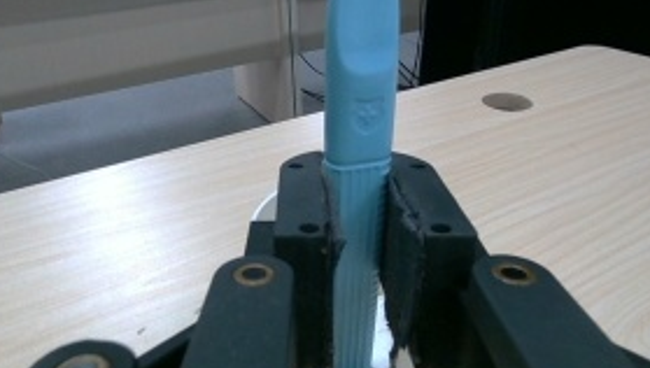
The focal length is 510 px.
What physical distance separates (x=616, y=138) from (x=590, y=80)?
150 millimetres

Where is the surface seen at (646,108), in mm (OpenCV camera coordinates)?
(309, -73, 489)

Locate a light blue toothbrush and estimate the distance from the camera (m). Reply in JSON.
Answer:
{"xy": [364, 54], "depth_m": 0.083}

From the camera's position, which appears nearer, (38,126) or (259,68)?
(259,68)

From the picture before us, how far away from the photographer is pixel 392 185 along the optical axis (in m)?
0.094

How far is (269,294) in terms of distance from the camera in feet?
0.219

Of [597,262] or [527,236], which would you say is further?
[527,236]

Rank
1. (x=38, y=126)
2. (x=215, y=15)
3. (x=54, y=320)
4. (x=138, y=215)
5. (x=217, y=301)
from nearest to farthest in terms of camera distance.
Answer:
1. (x=217, y=301)
2. (x=54, y=320)
3. (x=138, y=215)
4. (x=215, y=15)
5. (x=38, y=126)

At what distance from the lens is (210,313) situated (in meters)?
0.063

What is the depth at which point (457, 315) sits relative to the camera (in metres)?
0.080

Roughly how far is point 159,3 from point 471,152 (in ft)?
4.240

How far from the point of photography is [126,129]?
6.767 feet

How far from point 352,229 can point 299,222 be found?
0.060ft

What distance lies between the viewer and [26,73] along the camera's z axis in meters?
1.367

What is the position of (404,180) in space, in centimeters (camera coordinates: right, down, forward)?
(1.4, -0.1, 9.4)

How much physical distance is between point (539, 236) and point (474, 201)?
51 mm

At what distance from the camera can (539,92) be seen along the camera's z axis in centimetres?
53.4

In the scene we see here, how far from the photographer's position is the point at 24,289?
29.6 cm
